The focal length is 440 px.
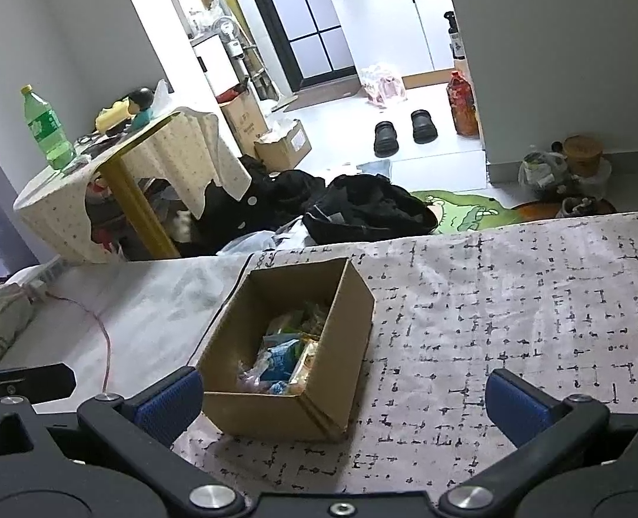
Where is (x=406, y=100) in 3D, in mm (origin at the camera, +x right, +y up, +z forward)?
(499, 920, 2409)

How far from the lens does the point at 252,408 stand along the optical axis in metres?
0.428

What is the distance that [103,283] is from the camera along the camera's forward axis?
962mm

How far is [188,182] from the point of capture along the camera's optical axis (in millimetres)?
1439

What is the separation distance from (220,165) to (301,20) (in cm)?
234.1

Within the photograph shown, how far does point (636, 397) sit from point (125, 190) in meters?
1.202

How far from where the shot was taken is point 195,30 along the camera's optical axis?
8.975ft

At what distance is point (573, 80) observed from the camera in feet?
3.851

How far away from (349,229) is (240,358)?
2.462 ft

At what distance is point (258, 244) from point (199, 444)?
1.091m

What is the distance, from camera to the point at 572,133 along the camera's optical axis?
129.0 cm

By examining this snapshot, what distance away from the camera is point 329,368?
1.430 ft

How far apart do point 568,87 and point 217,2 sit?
8.973 ft

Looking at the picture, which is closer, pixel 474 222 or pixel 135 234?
pixel 474 222

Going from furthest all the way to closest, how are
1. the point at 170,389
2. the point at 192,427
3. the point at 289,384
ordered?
1. the point at 192,427
2. the point at 289,384
3. the point at 170,389

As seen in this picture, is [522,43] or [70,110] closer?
[522,43]

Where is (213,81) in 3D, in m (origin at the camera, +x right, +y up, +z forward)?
(-0.720, 1.191, 2.740)

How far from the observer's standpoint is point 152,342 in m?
0.718

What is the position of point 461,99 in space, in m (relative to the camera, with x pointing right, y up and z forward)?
(0.609, 0.691, 1.745)

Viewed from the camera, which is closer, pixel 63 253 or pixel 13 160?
pixel 63 253

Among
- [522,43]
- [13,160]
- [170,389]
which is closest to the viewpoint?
[170,389]

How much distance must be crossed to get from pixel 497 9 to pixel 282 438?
131.3 centimetres

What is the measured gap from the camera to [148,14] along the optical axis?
5.013ft
